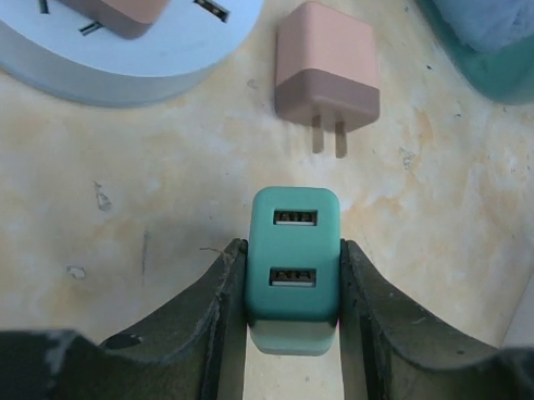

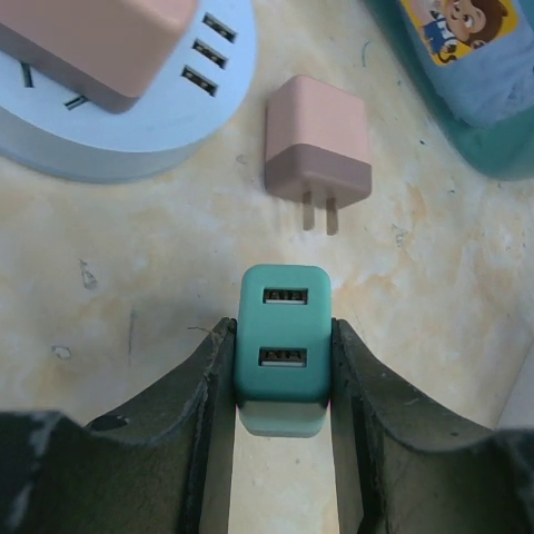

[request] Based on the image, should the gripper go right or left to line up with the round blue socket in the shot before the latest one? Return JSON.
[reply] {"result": "left"}
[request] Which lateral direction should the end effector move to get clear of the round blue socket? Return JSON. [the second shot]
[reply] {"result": "right"}
